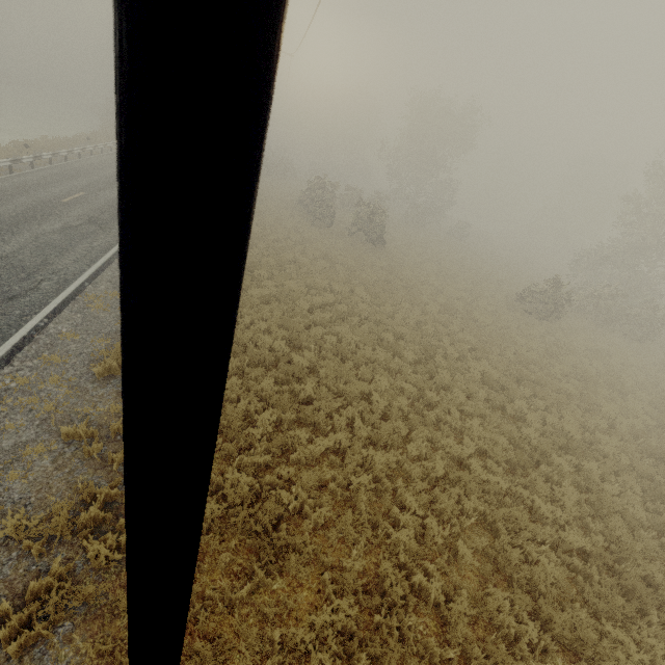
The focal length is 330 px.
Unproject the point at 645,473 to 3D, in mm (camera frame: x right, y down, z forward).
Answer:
(9775, 4393, 10375)

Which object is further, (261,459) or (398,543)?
(261,459)

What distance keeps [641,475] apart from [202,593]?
12.8m

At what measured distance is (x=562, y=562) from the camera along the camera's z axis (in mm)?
7281

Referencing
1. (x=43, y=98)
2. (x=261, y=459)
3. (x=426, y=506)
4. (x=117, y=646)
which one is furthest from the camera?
(x=43, y=98)

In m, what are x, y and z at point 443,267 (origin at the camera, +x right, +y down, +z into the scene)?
(8.48, -4.97, 25.47)

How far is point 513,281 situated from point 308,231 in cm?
1780

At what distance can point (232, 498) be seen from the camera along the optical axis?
6.23 metres

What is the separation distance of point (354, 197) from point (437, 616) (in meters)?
34.3

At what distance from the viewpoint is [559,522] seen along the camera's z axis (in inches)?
307

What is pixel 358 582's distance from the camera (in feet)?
18.5

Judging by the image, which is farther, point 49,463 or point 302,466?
point 302,466

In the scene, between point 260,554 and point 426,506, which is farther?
point 426,506

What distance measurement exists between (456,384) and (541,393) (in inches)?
146

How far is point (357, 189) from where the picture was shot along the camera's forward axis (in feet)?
112

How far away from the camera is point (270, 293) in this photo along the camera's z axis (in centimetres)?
1430

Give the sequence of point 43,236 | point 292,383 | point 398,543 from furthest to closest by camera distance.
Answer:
1. point 43,236
2. point 292,383
3. point 398,543

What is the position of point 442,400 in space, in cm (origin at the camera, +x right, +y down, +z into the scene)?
(371, 230, 1125)

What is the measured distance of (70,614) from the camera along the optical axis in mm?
4504

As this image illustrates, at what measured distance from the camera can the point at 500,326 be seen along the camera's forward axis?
59.7 feet
